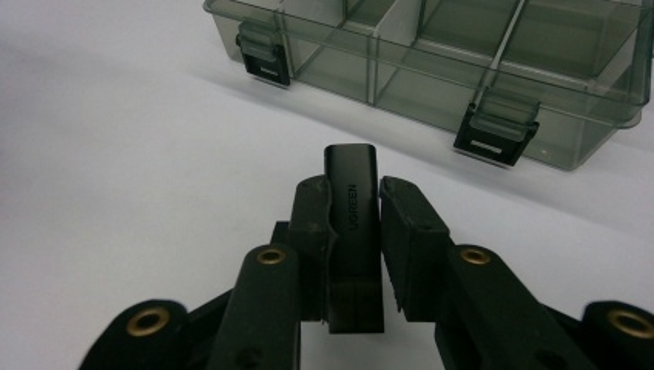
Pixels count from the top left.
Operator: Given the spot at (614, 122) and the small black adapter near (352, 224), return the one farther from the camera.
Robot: the spot at (614, 122)
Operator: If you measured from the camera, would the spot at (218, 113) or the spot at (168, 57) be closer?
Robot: the spot at (218, 113)
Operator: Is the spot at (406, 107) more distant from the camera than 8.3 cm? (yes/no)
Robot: yes
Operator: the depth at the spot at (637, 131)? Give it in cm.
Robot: roughly 15.4 cm
